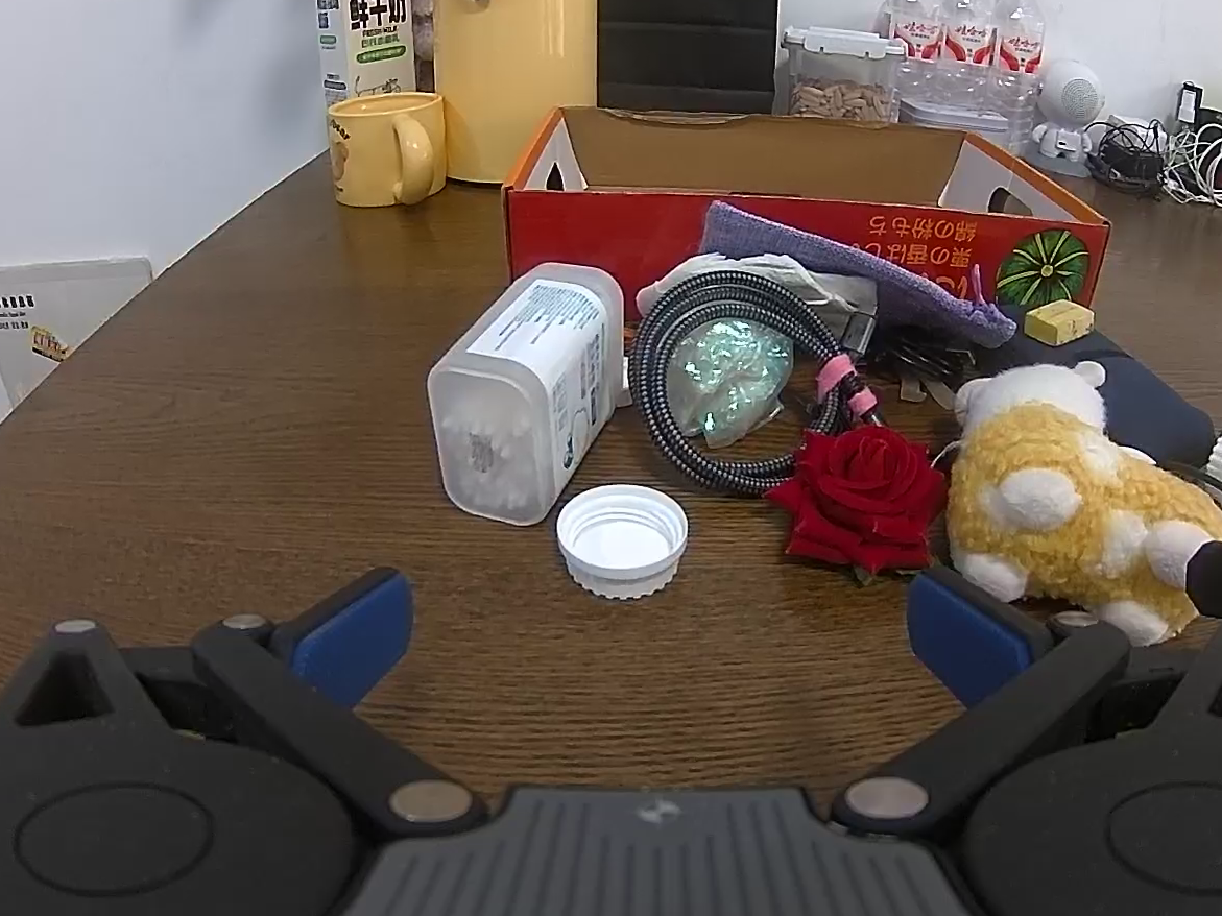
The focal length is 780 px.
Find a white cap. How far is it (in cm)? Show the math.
Position in the image: (623, 539)
Edge pixels: (558, 542), (686, 542)
Size in the image = 686 − 558 = 128 px
Actual size ≈ 4.0 cm
Distance from the camera = focal length × actual size ÷ size in the image = 780 × 4.0 ÷ 128 = 24.4 cm
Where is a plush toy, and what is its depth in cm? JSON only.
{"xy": [1052, 511], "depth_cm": 20.6}
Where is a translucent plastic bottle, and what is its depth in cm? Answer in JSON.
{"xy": [913, 11], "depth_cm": 75.3}
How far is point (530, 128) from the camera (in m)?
0.602
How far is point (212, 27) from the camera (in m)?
0.766
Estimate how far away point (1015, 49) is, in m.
0.743
